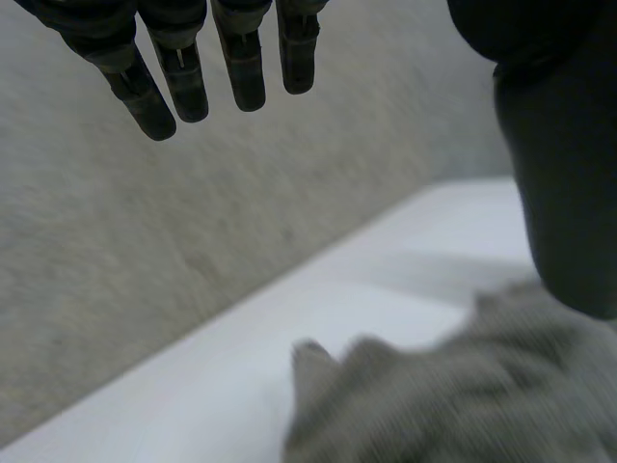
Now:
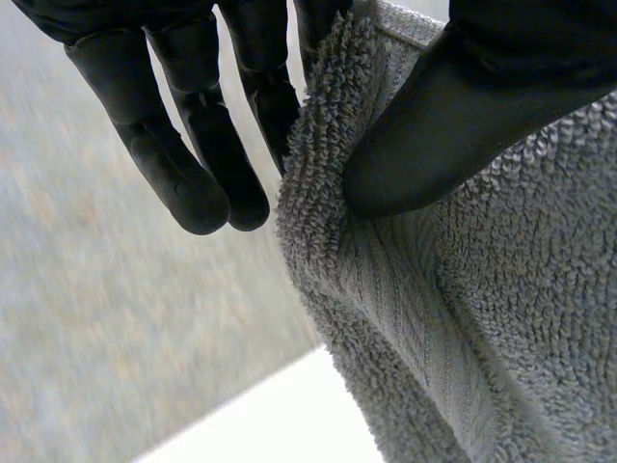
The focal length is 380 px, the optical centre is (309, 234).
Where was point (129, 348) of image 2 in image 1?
out of view
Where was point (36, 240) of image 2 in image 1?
out of view
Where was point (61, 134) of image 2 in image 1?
out of view
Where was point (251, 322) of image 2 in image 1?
[137, 301]
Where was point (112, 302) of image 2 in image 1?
out of view
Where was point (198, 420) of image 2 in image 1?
[67, 413]
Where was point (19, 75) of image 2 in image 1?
out of view
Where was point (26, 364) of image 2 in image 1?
out of view
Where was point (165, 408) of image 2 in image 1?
[22, 402]
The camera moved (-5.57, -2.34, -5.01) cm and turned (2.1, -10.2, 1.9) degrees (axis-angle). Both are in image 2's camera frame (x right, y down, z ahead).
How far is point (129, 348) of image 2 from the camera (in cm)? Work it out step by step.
Match in image 1: out of view, so can't triangulate
Estimated depth ≈ 62.4 cm
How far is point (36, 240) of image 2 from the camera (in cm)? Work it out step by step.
Match in image 1: out of view, so can't triangulate
Estimated depth ≈ 57.7 cm
